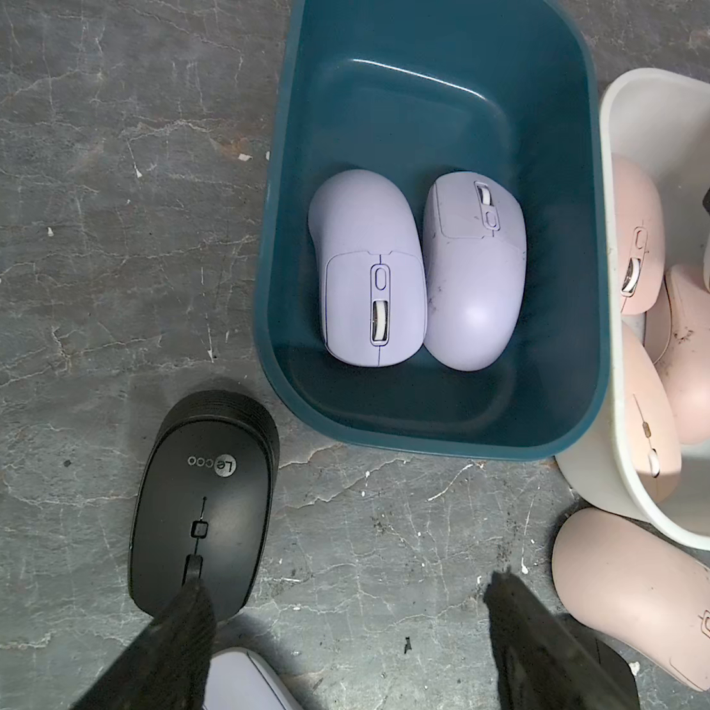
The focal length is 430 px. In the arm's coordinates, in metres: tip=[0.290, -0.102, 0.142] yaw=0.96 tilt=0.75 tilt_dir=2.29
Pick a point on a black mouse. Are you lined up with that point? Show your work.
Black mouse: pixel (210, 473)
Going straight down, the gripper lands at: (295, 541)
Gap right in the picture ≈ -0.042 m
Gap up in the picture ≈ 0.030 m
Picture right, in the arm's axes = (cos(yaw), sin(yaw)) = (cos(0.96), sin(0.96)) = (0.574, 0.819)
Picture up, in the arm's axes = (-sin(yaw), cos(yaw)) = (-0.819, 0.574)
Move = gap right × picture right + gap up × picture up = -0.042 × (0.574, 0.819) + 0.030 × (-0.819, 0.574) = (-0.049, -0.017) m
Target = tip + move = (0.290, -0.102) + (-0.049, -0.017) = (0.241, -0.119) m
Length of the move = √((-0.049)² + (-0.017)²) = 0.052 m
Lined up (within 0.02 m)? 0.052 ≥ 0.02, so no
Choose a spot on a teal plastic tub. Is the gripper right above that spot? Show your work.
Teal plastic tub: pixel (424, 89)
Going straight down, the gripper lands at: (295, 541)
Gap right in the picture ≈ 0.074 m
Gap up in the picture ≈ 0.263 m
Picture right, in the arm's axes = (cos(yaw), sin(yaw)) = (cos(0.96), sin(0.96)) = (0.574, 0.819)
Picture up, in the arm's axes = (-sin(yaw), cos(yaw)) = (-0.819, 0.574)
Move = gap right × picture right + gap up × picture up = 0.074 × (0.574, 0.819) + 0.263 × (-0.819, 0.574) = (-0.173, 0.212) m
Target = tip + move = (0.290, -0.102) + (-0.173, 0.212) = (0.117, 0.110) m
Length of the move = √((-0.173)² + 0.212²) = 0.274 m
Lined up (within 0.02 m)? 0.274 ≥ 0.02, so no
